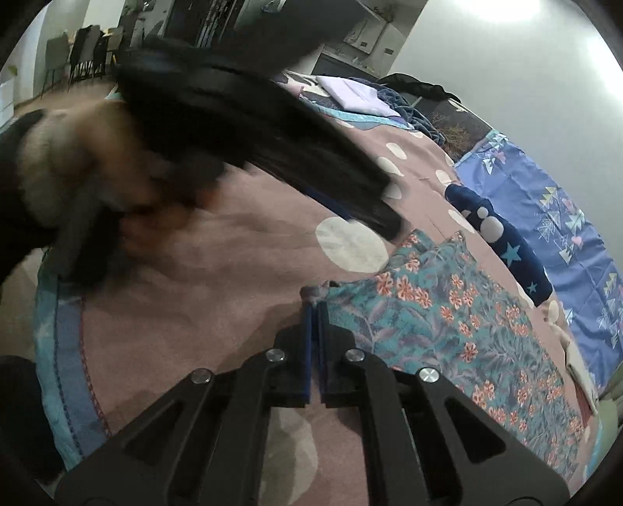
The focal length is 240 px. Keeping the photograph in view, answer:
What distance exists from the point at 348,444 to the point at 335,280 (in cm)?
10.6

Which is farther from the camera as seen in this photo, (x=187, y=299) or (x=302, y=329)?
(x=187, y=299)

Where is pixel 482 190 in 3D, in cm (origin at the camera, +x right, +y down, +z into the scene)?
(74.9, -25.1, 83.0)

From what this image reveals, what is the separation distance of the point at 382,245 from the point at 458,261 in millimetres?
113

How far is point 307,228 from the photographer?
190mm

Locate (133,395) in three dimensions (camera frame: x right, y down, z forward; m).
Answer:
(-0.083, 0.069, 0.071)

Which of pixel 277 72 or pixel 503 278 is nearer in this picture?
pixel 277 72

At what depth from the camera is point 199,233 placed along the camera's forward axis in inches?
5.83

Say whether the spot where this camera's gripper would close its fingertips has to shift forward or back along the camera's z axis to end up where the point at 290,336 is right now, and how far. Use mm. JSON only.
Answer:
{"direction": "back", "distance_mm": 35}

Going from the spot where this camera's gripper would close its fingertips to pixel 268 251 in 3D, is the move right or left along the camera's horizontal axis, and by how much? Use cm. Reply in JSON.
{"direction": "left", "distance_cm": 3.1}

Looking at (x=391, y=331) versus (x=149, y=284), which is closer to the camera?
(x=149, y=284)

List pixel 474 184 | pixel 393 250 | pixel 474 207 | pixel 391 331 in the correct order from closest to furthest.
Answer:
pixel 391 331
pixel 393 250
pixel 474 207
pixel 474 184

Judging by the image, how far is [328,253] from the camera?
17.8 cm

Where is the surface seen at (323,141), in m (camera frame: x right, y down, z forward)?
(0.005, -0.043, 0.092)

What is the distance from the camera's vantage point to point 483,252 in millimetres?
323

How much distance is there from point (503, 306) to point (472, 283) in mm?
59

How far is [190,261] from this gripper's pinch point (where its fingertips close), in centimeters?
8.1

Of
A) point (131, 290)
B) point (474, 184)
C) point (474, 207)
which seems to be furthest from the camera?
point (474, 184)

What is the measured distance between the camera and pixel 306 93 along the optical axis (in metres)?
0.597

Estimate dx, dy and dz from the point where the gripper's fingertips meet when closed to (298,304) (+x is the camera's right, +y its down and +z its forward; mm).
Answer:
(-9, -2, 14)

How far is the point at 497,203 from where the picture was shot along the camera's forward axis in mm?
811

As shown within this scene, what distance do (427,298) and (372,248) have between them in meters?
0.064

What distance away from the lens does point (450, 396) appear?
0.055 m

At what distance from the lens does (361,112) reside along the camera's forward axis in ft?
2.166

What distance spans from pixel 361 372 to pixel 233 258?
0.106 meters

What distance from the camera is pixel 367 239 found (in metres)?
0.206
